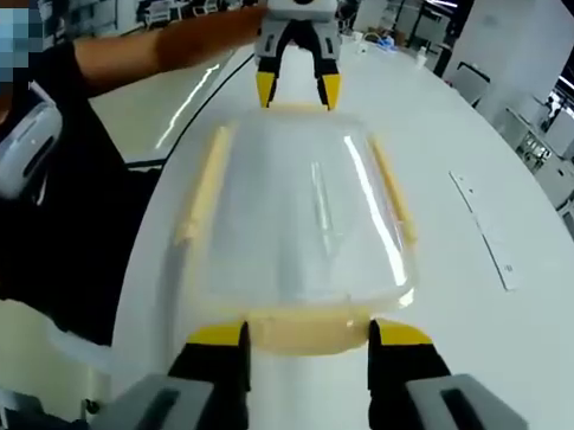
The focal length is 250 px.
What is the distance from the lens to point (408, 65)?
1.20m

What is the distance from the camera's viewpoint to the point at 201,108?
484mm

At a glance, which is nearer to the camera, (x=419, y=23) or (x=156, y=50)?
(x=156, y=50)

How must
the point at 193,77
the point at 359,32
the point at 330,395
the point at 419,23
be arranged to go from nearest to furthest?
the point at 330,395 < the point at 359,32 < the point at 193,77 < the point at 419,23

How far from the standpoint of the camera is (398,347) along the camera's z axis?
3.08 inches

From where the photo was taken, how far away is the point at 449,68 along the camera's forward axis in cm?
245.6

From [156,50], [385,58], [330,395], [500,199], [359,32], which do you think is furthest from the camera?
[359,32]

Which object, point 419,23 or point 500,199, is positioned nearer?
point 500,199

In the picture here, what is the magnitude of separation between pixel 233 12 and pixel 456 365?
2.001 feet

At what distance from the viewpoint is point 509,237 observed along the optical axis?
0.37 meters

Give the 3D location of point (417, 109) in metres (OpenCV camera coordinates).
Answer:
(0.422, -0.350, 0.690)

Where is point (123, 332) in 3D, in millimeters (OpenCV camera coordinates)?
(-180, 125, 206)

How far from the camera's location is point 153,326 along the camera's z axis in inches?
8.61

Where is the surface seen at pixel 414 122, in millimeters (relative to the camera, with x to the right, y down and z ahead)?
(361, -266, 613)

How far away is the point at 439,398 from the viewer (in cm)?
4.4

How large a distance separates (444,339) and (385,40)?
6.013 feet

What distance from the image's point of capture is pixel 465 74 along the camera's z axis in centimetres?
132.8

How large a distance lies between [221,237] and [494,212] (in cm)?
55.4

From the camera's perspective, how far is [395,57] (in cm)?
127.9

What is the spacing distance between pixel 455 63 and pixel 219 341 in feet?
12.38

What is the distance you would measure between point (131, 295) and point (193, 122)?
0.35 m

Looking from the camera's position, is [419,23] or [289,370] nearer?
[289,370]

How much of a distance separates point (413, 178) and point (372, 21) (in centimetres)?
684.1
